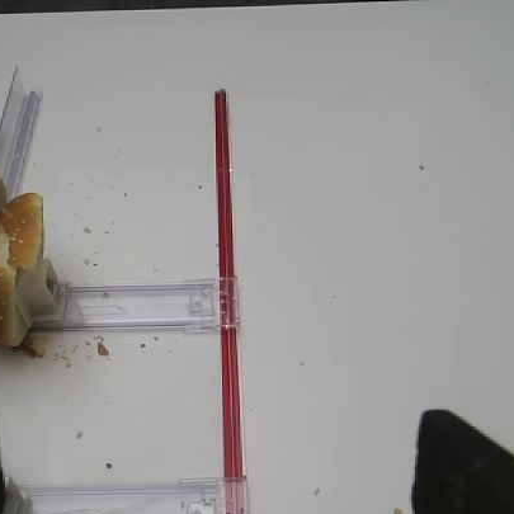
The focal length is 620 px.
required lateral move for the red strip: right
the red strip ahead of fingertips along the tool axis: 207 millimetres
